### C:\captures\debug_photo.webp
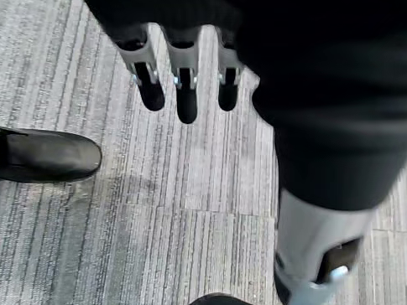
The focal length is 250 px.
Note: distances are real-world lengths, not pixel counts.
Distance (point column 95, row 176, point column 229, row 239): 24.1 cm
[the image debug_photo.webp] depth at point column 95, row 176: 37.4 cm
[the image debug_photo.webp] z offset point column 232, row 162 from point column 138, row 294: 11.2 cm
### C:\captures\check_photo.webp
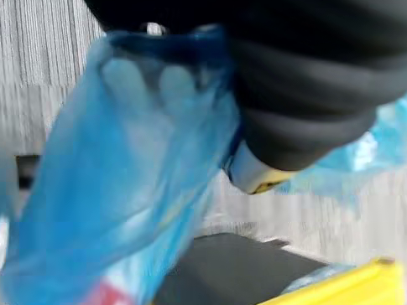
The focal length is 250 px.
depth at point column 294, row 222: 80.2 cm
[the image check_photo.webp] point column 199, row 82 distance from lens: 8.8 cm
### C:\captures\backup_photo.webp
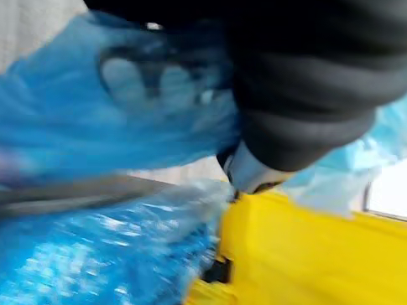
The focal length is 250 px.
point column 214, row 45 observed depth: 7.5 cm
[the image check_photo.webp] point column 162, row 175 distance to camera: 10.6 cm
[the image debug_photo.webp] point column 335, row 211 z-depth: 5.9 cm
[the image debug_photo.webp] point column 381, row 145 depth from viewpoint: 4.9 cm
